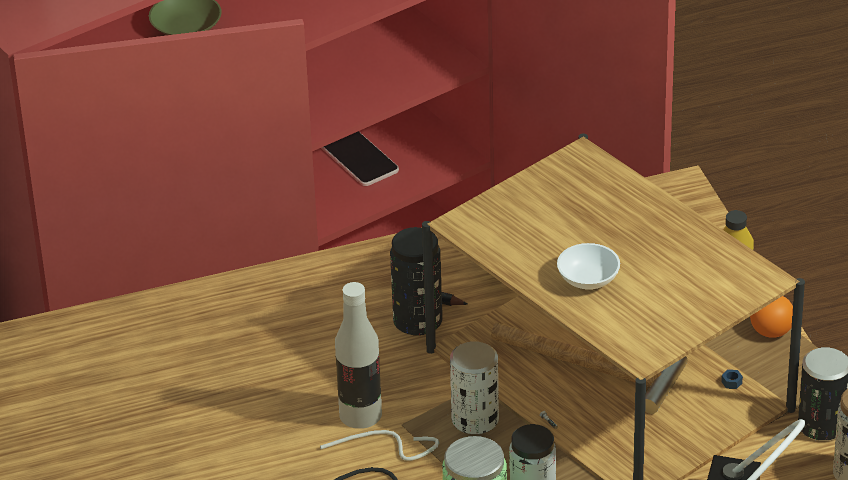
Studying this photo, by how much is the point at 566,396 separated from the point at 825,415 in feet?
1.20

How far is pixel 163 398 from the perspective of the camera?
420.4 centimetres

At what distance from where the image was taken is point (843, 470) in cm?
401.0

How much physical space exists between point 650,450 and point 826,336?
54.16 inches

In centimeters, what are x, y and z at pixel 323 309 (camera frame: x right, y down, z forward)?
(-14.7, 10.2, 434.2)

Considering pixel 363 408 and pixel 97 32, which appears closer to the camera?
pixel 363 408

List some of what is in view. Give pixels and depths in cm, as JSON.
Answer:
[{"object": "bowl", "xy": [588, 265], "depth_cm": 403.0}]

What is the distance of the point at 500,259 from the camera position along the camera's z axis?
405.1 centimetres

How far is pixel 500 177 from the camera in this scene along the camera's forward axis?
202.40 inches

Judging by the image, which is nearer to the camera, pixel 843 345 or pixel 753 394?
pixel 753 394

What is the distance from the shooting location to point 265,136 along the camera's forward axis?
14.885 feet

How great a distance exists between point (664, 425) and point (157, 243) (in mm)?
942

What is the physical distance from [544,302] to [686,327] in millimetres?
195

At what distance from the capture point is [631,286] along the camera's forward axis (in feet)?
13.12

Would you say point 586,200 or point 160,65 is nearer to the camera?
point 586,200

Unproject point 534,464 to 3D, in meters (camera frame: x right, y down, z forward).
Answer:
(0.148, 0.300, 3.968)

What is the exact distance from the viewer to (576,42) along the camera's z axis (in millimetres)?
4763

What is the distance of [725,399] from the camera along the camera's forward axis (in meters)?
4.16
